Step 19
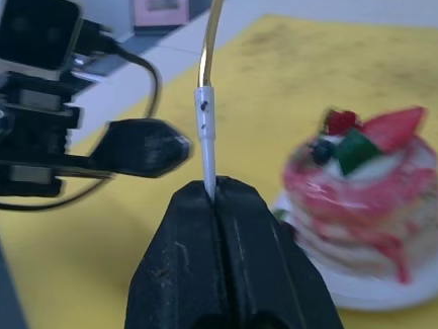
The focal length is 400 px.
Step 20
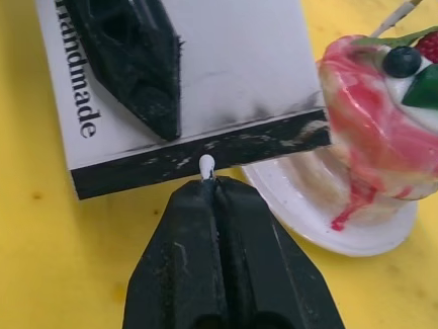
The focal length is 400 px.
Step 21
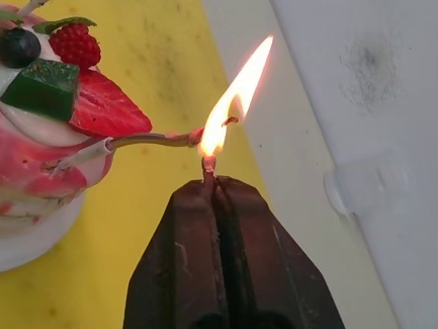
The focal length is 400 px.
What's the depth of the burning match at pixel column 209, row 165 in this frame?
About 0.115 m.
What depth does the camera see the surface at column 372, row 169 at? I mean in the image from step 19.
It's about 0.215 m away.
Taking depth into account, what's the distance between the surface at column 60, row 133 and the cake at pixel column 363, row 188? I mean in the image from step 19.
Looks like 0.163 m.
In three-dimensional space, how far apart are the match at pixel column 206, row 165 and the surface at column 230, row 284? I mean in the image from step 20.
Estimated: 0.049 m.
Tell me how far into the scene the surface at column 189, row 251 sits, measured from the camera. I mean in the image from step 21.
Its depth is about 0.067 m.
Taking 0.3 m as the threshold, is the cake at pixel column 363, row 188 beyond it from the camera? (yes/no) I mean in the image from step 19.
No
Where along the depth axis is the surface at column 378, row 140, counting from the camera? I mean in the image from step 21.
The depth is 0.619 m.
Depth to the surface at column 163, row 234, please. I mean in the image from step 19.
0.073 m, roughly.
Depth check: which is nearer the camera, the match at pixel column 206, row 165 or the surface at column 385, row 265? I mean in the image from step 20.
The match at pixel column 206, row 165 is nearer.
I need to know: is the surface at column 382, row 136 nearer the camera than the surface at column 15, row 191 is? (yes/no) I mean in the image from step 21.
No
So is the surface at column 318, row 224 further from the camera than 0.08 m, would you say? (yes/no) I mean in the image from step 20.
Yes
